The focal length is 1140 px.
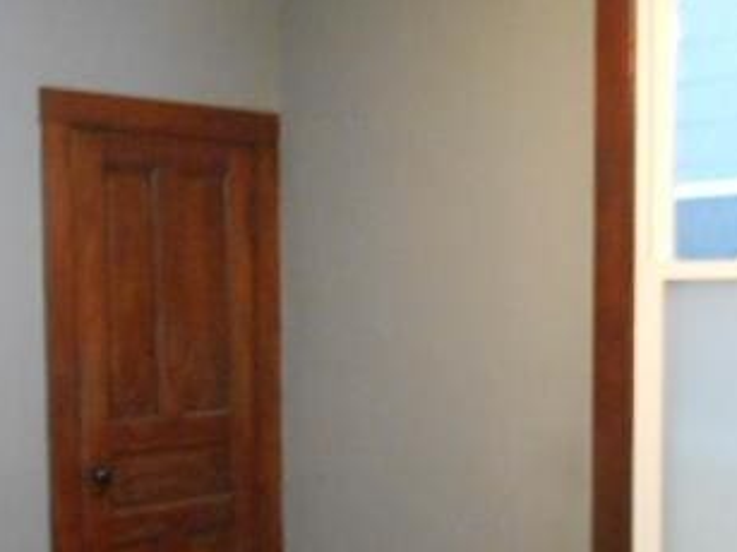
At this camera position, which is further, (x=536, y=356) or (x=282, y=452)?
(x=282, y=452)

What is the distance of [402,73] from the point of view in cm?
391

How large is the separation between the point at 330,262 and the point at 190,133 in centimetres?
67

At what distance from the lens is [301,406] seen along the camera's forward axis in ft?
13.8

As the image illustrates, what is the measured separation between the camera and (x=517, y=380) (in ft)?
11.6

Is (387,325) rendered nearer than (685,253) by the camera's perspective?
No

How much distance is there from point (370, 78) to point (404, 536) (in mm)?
1590

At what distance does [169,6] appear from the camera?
4006 millimetres

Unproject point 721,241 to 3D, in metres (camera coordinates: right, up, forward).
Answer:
(0.96, 0.09, 3.14)

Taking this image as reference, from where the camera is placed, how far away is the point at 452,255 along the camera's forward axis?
3737 millimetres

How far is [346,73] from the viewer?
4105 millimetres

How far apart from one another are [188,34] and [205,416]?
4.41 ft

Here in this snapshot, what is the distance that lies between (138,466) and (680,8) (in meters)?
2.23

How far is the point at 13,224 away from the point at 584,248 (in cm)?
176

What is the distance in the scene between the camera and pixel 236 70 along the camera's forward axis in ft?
13.8

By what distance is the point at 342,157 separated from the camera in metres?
4.11

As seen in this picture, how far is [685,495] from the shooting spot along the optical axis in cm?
320

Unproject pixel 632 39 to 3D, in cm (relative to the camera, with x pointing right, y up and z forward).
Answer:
(74, 66, 328)

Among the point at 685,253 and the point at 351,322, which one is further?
the point at 351,322

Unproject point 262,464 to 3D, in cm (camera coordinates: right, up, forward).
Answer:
(-40, -71, 421)

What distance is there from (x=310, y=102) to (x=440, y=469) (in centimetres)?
143
